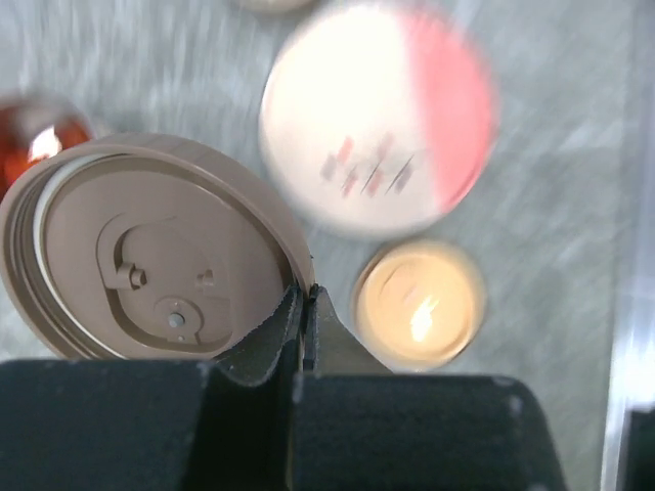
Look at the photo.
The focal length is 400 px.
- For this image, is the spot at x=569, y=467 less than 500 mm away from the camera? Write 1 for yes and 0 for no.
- 1
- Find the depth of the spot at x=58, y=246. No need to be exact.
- 152 mm
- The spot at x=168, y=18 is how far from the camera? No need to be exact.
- 373 mm
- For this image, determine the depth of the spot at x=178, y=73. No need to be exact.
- 371 mm
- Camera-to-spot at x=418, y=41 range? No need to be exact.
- 363 mm
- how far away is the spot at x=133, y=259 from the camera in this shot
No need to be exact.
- 153 mm
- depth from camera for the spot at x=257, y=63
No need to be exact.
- 371 mm
